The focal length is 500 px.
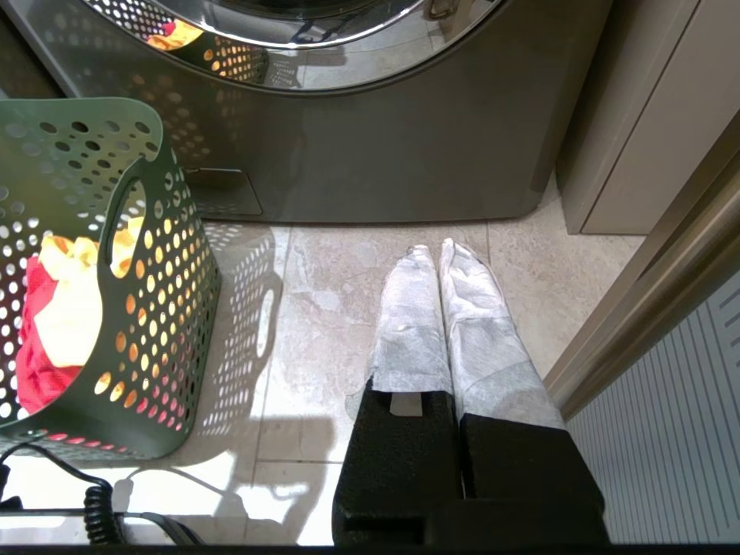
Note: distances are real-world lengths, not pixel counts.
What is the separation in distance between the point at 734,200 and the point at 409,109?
443mm

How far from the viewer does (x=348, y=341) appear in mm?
756

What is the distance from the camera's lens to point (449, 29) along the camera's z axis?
0.513m

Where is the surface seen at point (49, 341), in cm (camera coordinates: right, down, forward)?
(-36.8, 7.4, 60.2)

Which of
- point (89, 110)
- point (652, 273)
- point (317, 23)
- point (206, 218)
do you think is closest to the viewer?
point (652, 273)

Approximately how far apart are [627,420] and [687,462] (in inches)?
3.87

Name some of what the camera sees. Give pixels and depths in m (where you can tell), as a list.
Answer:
- coiled cable (93, 500)
- basket (153, 255): 0.557 m

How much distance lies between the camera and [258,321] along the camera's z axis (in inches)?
30.84

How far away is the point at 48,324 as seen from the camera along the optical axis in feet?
1.980

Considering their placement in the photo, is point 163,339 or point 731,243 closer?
point 731,243

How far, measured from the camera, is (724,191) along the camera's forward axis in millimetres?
232

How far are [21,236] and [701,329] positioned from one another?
769mm

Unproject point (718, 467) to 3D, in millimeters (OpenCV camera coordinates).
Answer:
(197, 108, 272)

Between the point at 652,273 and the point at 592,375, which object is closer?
the point at 652,273

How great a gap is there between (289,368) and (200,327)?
0.137 metres

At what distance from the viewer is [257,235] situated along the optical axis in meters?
0.860

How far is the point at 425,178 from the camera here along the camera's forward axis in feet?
2.399

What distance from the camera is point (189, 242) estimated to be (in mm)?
656
